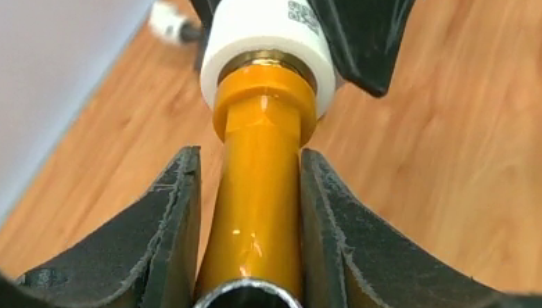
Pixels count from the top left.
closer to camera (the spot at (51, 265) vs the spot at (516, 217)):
The spot at (51, 265).
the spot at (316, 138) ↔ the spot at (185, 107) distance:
18.5 centimetres.
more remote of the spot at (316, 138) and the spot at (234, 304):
The spot at (316, 138).
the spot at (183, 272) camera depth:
10.5 centimetres.
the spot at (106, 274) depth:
7.8 centimetres.
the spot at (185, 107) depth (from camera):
69.9 centimetres.
